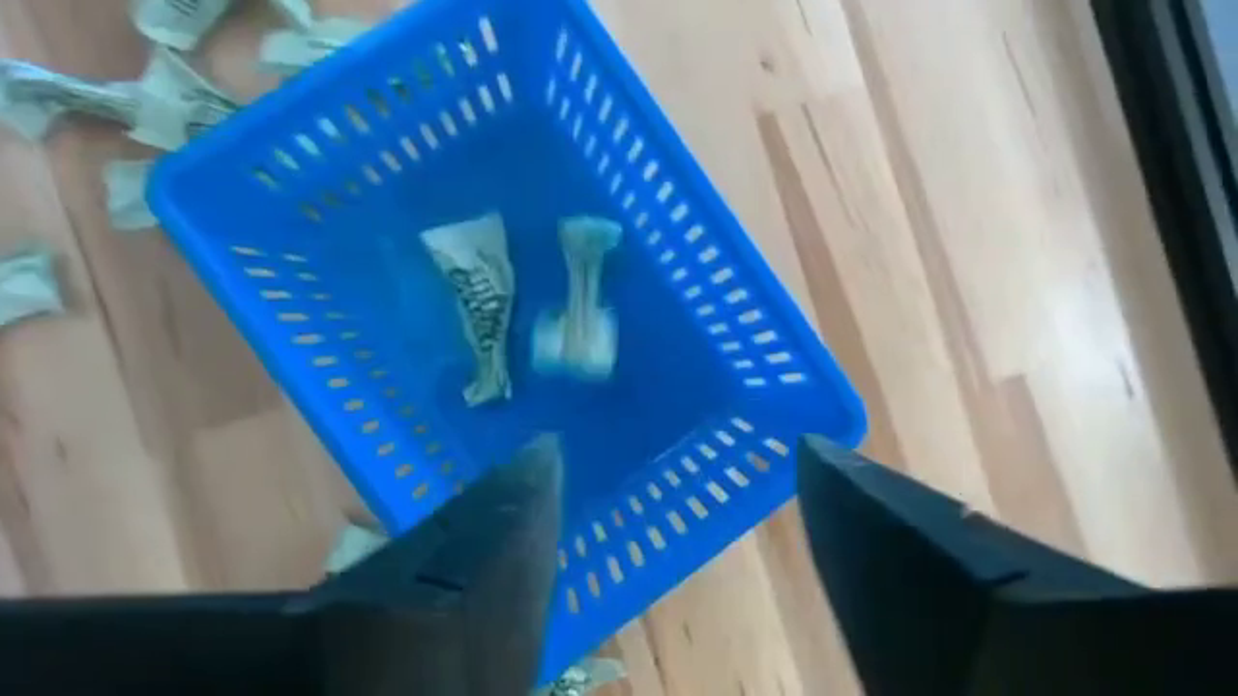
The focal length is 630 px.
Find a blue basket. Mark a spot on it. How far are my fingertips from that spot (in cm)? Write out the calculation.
Where the fingertips would meet: pixel (690, 456), depth ≈ 10.9 cm
Blue basket: pixel (478, 113), depth ≈ 19.4 cm
Forward = object depth - fingertip depth = 19.4 - 10.9 = 8.5 cm
Right of the fingertips ≈ -5.7 cm
Down from the fingertips ≈ -9.2 cm
Distance = √(forward² + right² + down²) = √(8.5² + (-5.7)² + (-9.2)²) = 13.8 cm
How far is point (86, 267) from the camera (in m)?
0.192
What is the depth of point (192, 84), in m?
0.186
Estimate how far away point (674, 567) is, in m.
0.156
